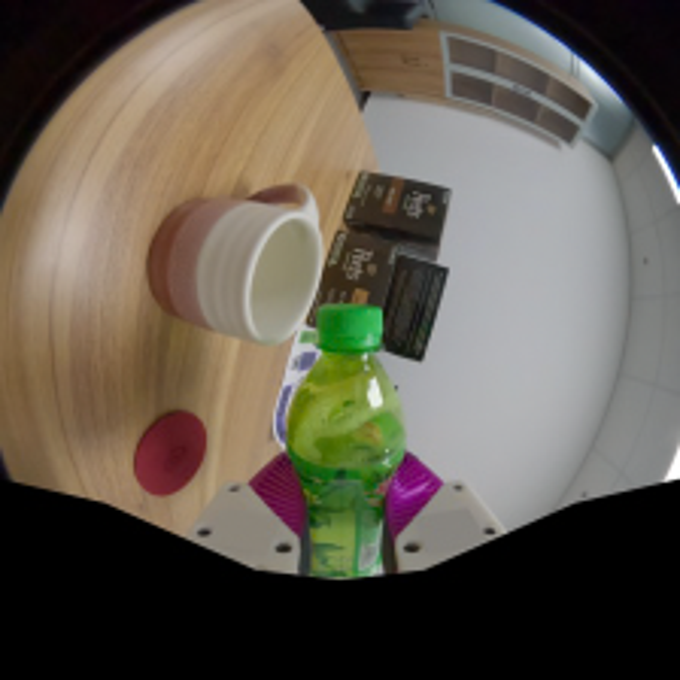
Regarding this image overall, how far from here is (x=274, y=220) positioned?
0.108 m

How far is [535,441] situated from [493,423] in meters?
0.343

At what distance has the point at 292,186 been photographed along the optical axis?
5.88 inches

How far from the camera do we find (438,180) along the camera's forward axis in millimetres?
1121

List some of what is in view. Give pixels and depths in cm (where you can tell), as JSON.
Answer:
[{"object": "green cap", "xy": [350, 329]}, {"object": "green bottle", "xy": [344, 456], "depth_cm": 9.4}, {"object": "round wooden table", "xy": [153, 138]}, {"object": "pink lid", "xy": [171, 456], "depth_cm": 17.1}, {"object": "pink cup", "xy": [238, 265], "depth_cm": 10.2}]

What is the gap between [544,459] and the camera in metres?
1.105

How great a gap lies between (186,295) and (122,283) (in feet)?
0.154

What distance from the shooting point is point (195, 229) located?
0.110 m

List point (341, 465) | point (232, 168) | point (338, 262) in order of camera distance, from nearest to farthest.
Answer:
point (341, 465)
point (232, 168)
point (338, 262)

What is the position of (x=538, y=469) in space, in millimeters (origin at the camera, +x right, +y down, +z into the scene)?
(1219, 807, 1124)

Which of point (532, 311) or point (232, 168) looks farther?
point (532, 311)

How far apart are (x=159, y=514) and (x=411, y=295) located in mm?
383

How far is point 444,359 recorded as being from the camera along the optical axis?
1253mm

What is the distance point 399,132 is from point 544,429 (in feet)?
6.154

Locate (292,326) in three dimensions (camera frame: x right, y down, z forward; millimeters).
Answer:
(-29, -7, 157)

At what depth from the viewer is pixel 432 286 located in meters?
0.322

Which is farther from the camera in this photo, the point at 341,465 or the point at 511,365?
the point at 511,365

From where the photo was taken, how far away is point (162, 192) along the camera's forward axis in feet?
0.358
